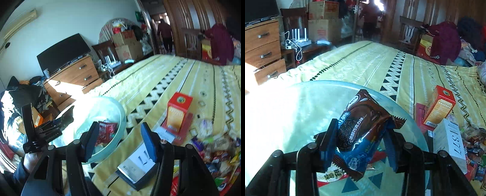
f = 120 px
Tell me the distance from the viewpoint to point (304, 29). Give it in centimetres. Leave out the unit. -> 120.7
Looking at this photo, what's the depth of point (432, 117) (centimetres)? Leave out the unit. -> 38.4
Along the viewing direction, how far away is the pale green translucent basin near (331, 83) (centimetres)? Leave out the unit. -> 30.9
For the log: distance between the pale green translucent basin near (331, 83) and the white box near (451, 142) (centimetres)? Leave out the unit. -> 33.6
